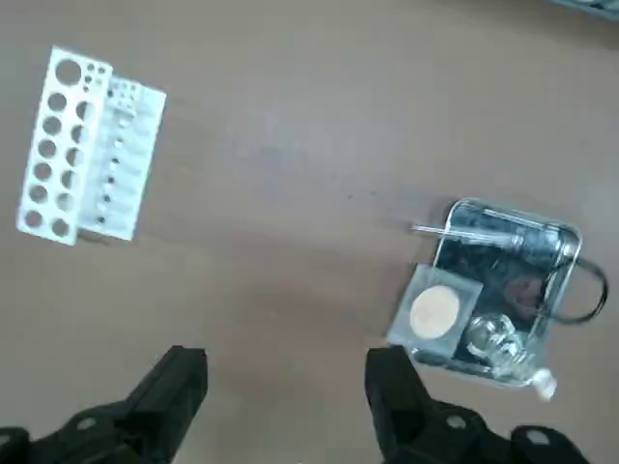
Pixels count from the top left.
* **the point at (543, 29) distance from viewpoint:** 52.4 centimeters.
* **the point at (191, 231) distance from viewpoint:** 55.3 centimeters.
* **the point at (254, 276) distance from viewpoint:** 56.4 centimeters.
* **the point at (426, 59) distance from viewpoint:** 52.6 centimeters.
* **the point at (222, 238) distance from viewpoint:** 55.6 centimeters.
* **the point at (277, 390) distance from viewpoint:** 59.0 centimeters.
